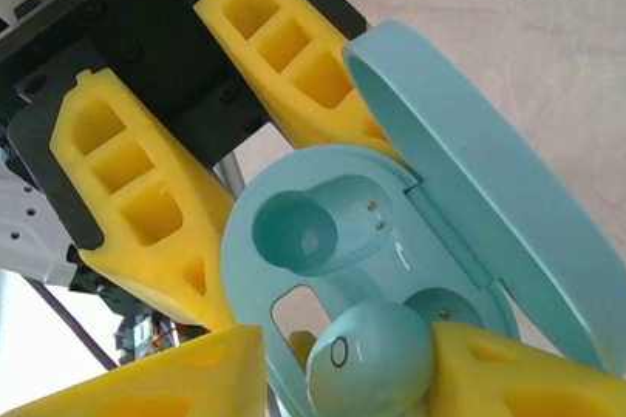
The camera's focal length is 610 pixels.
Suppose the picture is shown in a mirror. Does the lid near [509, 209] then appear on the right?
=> no
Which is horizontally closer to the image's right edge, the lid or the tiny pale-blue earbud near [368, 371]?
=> the lid
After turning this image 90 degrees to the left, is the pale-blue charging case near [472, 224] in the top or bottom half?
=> top
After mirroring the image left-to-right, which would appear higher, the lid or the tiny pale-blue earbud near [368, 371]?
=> the lid
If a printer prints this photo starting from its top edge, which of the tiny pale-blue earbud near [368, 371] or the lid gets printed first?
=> the lid
